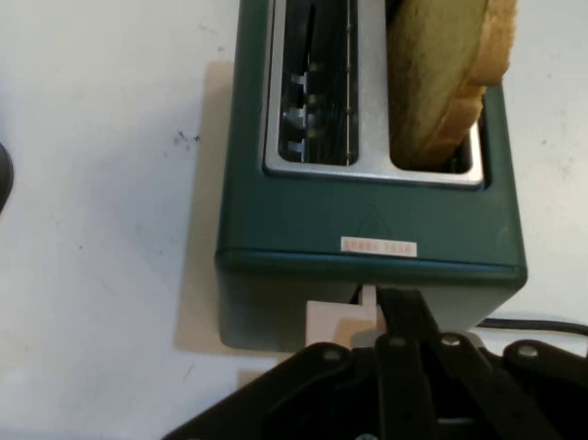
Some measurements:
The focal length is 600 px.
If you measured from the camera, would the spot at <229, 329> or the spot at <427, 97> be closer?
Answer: the spot at <427, 97>
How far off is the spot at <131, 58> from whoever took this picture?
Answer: 45.4 centimetres
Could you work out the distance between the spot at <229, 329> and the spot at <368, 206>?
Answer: 11.9 centimetres
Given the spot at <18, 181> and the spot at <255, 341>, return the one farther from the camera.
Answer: the spot at <18, 181>
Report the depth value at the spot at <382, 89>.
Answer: 26.3 centimetres
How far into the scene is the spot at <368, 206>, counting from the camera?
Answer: 23.8 centimetres
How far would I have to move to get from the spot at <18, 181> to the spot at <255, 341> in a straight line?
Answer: 20.3 centimetres
